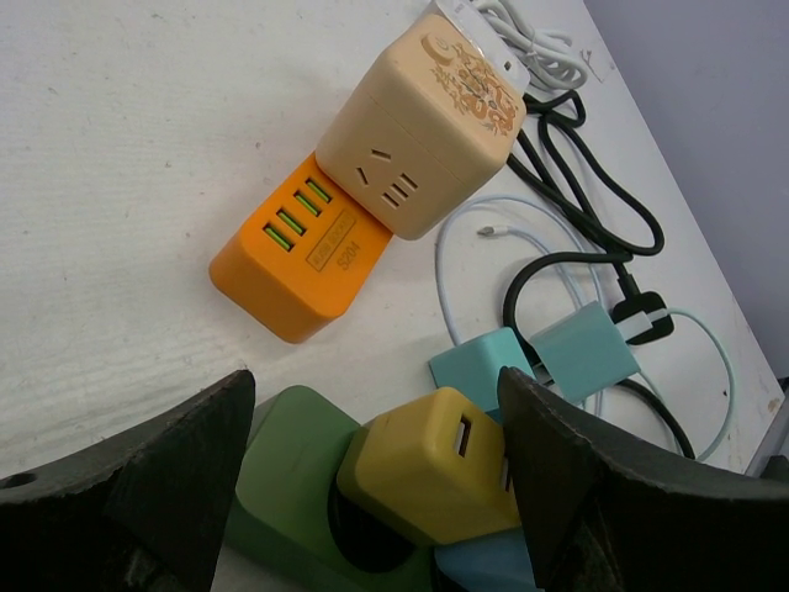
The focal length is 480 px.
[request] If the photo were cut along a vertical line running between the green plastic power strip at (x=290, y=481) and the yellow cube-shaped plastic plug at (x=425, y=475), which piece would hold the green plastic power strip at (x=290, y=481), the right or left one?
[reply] left
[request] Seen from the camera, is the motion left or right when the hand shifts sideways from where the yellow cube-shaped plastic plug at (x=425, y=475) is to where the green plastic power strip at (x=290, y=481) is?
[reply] left
